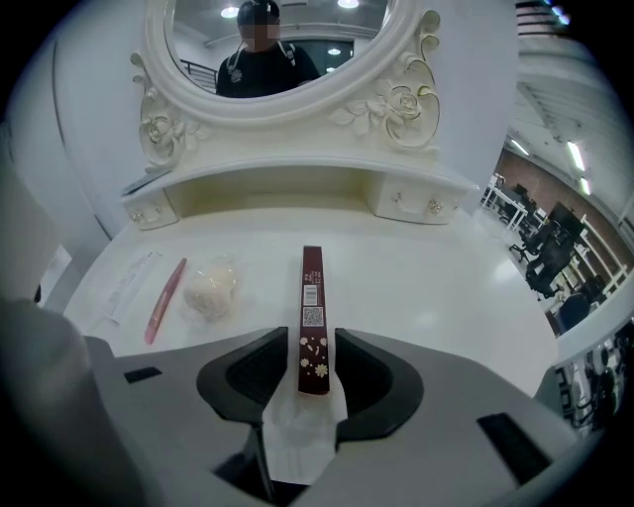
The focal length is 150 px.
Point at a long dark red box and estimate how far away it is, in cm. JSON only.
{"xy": [313, 337], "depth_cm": 10.2}
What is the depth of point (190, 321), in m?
0.114
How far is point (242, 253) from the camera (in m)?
0.179
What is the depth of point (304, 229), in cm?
21.6
